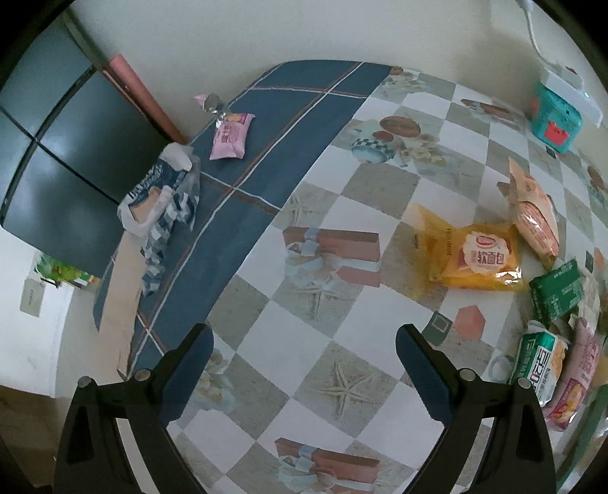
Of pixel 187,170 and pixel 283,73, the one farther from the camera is pixel 283,73.
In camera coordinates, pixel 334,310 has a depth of 20 cm.
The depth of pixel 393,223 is 21 cm.
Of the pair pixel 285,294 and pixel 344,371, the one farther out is pixel 285,294.
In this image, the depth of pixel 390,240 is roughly 20 cm.
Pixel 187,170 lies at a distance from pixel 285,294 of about 23 cm.
